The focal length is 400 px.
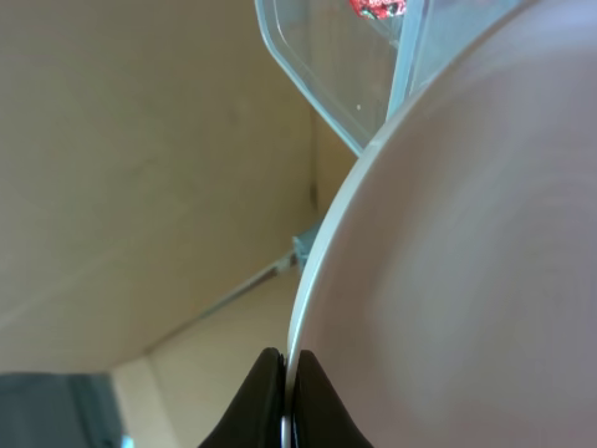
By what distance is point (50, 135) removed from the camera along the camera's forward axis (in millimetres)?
454

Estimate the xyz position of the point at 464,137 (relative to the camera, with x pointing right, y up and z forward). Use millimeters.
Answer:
(39, 20, 96)

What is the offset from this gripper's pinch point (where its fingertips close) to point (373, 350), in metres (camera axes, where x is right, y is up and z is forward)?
(0.022, 0.003, 0.006)

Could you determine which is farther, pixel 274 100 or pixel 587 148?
pixel 274 100

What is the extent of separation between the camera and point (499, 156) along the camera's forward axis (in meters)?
0.102

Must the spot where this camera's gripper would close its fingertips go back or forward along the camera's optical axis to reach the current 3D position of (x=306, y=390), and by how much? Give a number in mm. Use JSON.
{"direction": "back", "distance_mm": 23}

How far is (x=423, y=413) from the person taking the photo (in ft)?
0.372

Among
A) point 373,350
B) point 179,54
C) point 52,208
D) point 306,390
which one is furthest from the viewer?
point 52,208

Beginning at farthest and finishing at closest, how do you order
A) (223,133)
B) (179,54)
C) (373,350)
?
(223,133) → (179,54) → (373,350)

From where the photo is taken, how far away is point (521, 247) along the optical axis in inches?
4.38

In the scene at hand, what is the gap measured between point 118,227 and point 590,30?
0.665m

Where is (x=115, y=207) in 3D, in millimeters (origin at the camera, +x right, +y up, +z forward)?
(-281, 26, 608)

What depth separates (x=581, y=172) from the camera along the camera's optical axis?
111 mm

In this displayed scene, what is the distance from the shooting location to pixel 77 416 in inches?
85.51

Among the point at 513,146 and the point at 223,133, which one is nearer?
the point at 513,146

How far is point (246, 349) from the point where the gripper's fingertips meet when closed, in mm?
1210

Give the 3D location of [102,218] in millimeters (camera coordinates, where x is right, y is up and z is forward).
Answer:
(-303, 9, 612)

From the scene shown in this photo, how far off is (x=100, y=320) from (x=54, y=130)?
55.5cm

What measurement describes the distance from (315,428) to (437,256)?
5.8 centimetres

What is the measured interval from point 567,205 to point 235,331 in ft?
4.022

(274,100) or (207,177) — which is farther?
(207,177)

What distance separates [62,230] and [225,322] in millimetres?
754

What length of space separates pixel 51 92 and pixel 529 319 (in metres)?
0.473

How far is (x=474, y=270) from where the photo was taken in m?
0.107

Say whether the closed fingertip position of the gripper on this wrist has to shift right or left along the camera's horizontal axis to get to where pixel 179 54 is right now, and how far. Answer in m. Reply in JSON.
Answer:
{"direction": "left", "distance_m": 0.135}

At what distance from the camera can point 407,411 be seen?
0.111m

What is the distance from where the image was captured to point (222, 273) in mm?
1057
